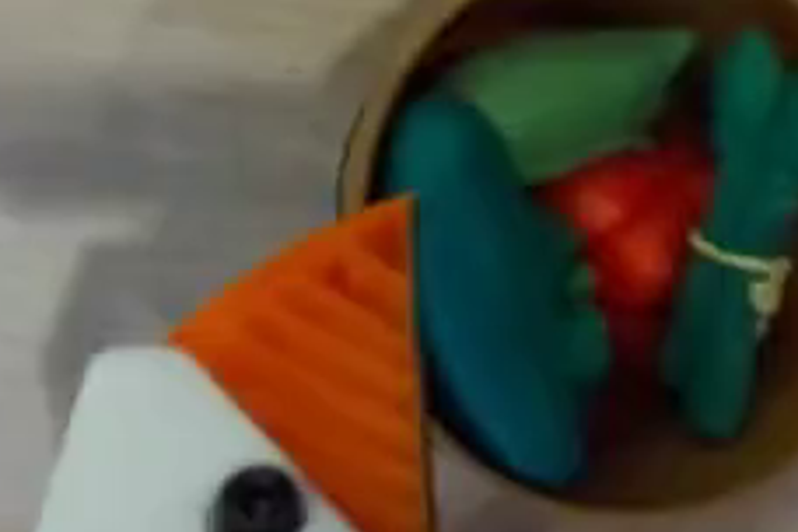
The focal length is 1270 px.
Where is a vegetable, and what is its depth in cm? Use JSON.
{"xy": [495, 299], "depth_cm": 27.8}
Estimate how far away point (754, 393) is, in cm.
33.0
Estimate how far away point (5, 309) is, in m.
0.345
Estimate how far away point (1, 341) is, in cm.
34.5
